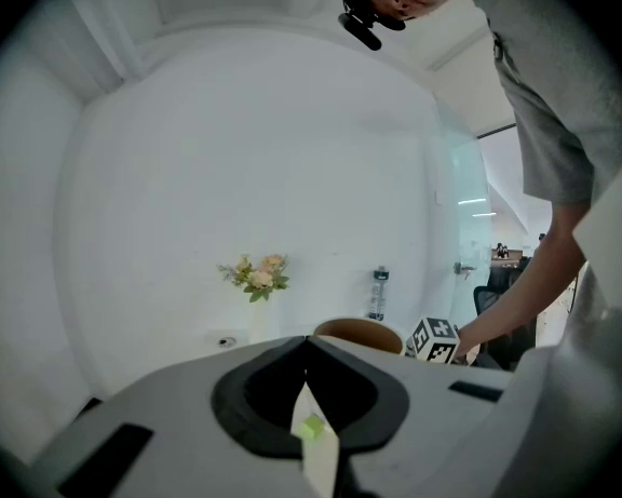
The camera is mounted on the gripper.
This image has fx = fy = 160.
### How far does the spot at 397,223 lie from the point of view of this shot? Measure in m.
0.785 meters

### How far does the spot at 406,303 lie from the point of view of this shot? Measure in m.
0.821 meters

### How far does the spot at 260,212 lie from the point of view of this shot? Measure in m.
0.601 meters

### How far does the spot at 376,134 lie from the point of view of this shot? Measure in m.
0.744 meters

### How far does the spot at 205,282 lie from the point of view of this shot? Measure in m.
0.546 meters

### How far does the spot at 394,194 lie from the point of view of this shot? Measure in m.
0.777 meters

